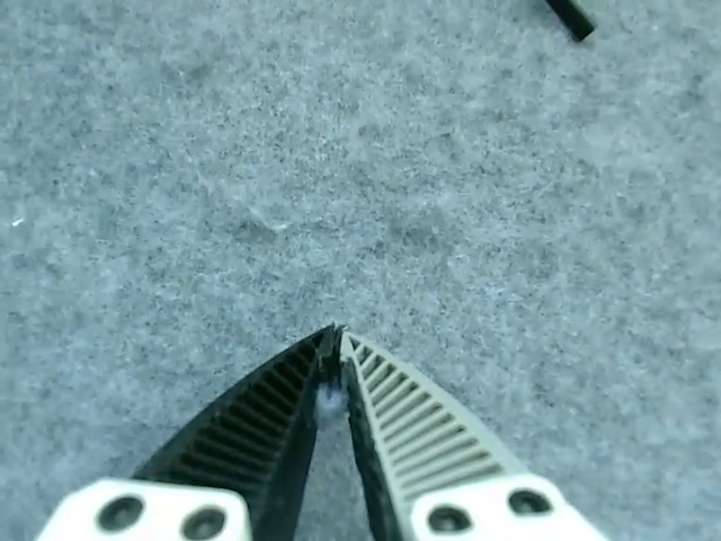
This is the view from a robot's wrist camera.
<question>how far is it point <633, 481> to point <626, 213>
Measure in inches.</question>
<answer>2.9</answer>
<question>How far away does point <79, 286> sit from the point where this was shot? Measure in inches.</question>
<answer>5.7</answer>
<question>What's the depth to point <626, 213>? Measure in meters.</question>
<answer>0.144</answer>
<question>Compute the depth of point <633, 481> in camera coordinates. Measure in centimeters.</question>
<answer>13.8</answer>
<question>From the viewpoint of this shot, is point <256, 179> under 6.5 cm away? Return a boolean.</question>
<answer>False</answer>
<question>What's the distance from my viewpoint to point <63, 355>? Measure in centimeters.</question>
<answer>14.1</answer>
